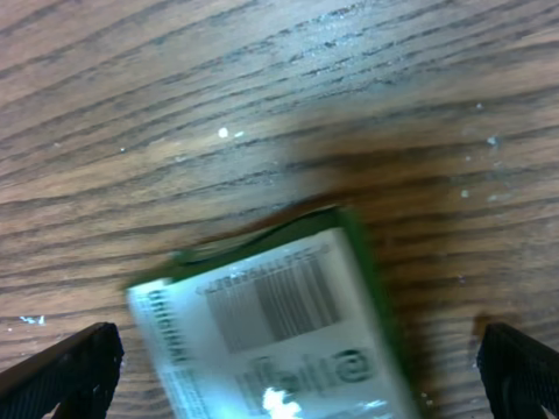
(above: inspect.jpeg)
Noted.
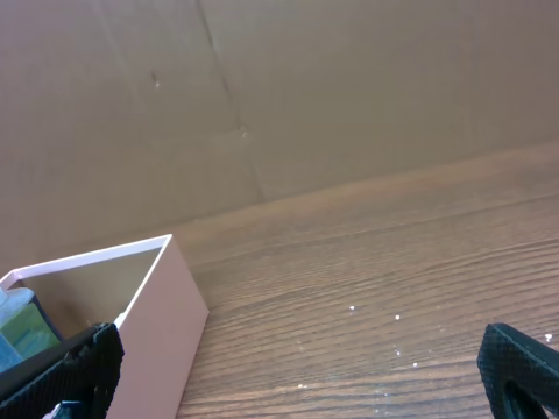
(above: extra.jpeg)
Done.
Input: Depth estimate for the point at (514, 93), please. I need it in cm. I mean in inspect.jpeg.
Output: About 8.7cm
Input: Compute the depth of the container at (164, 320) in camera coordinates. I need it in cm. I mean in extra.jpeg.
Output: About 33.1cm
